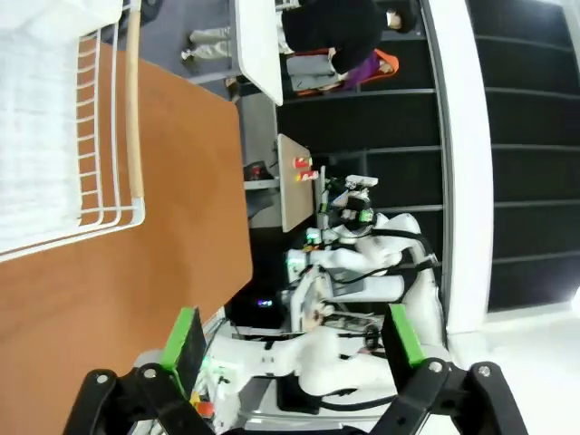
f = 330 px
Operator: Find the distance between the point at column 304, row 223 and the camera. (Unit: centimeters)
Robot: 258.1
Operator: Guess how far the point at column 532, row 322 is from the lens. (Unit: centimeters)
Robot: 367.5
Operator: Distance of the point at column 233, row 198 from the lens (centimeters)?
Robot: 99.5
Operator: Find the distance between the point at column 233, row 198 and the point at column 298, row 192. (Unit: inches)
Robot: 49.3
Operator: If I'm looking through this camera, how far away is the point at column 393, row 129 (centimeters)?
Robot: 393.7
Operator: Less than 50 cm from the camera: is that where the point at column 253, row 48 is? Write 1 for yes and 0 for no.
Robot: 0
